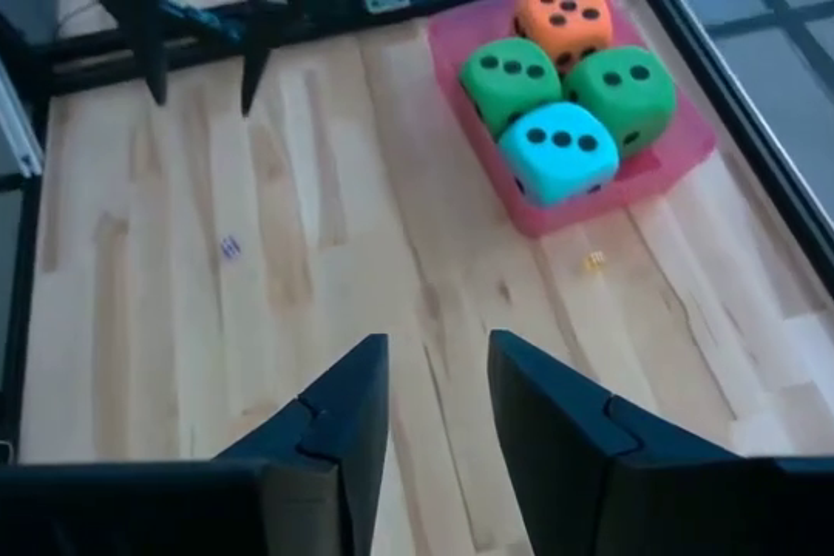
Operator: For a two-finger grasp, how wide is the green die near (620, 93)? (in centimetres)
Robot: I'd say 9.8 cm.
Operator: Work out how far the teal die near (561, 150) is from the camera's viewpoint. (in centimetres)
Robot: It's 42.3 cm away.
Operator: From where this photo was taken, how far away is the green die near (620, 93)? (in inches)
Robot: Estimated at 17.4 in.
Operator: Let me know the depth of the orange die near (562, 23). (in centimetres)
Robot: Looks like 48.1 cm.
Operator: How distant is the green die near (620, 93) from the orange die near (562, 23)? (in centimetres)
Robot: approx 9.7 cm
